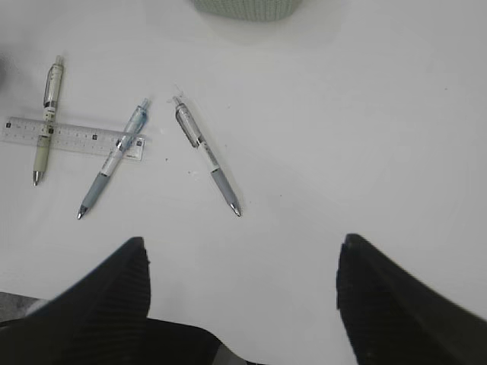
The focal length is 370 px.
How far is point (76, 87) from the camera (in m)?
0.432
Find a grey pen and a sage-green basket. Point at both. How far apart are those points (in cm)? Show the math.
Grey pen: at (185, 118), depth ≈ 40.8 cm
Sage-green basket: at (257, 11), depth ≈ 38.8 cm
Offset in the image plane ≈ 13.3 cm
Depth offset = 40.8 - 38.8 = 2.0 cm
Total distance = √(offset in the image plane² + depth offset²) = √(13.3² + 2.0²) = 13.4 cm
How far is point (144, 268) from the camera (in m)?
0.113
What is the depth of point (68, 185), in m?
0.419
